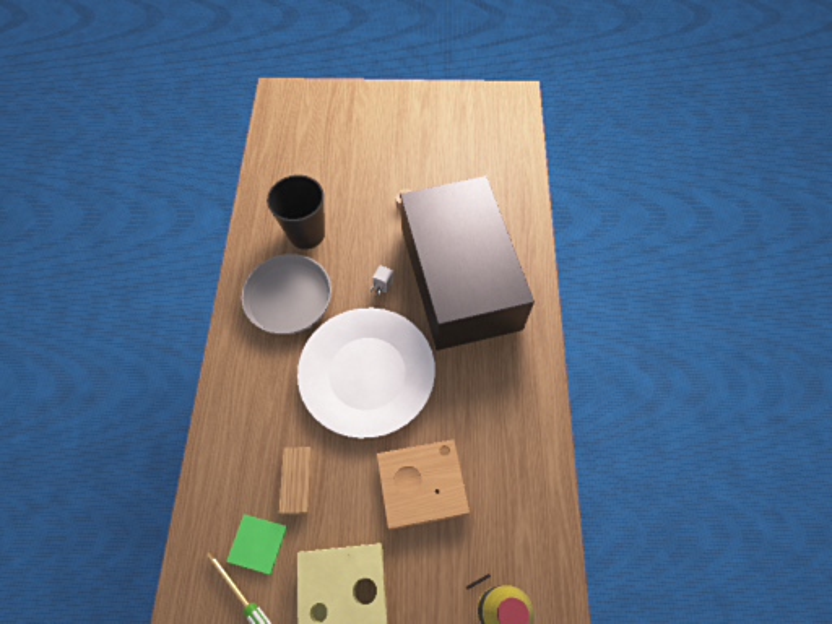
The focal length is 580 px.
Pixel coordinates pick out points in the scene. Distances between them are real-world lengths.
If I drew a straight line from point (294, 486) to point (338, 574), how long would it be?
0.117 m.
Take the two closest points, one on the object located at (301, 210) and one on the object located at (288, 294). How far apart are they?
0.020 m.
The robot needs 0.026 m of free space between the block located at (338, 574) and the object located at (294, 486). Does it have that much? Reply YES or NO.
YES.
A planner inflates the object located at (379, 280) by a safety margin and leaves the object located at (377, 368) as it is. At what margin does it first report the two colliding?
0.021 m.
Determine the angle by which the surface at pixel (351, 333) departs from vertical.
70°.
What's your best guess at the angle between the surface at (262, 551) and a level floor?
0°.
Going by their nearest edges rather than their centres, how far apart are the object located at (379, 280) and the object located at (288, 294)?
0.056 m.
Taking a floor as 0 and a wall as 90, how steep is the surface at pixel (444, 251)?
0°.
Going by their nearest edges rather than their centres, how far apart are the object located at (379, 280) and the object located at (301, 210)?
0.105 m.
